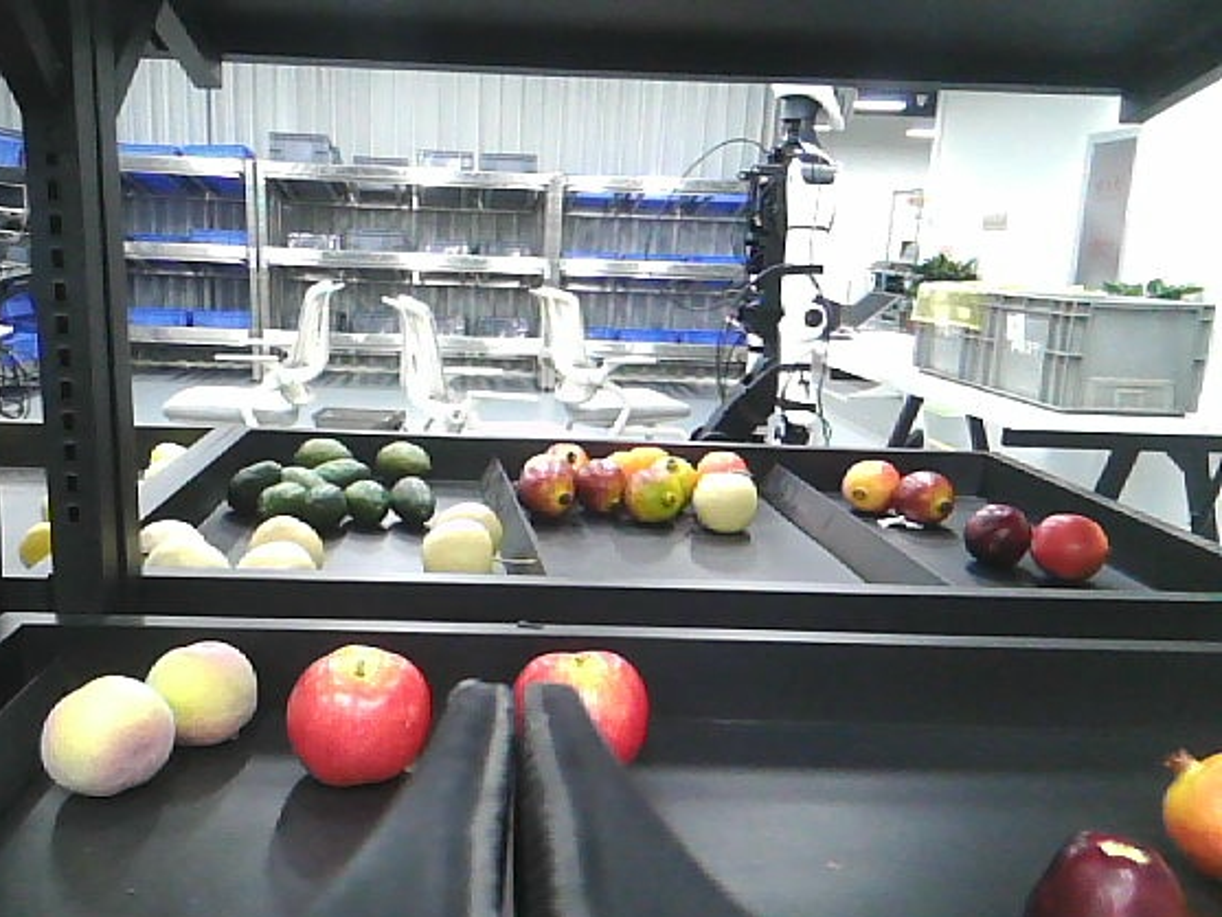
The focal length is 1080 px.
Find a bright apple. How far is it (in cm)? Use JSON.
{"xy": [360, 700], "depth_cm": 71.4}
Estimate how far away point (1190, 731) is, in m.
0.868
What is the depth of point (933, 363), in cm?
260.0
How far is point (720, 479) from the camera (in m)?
1.400
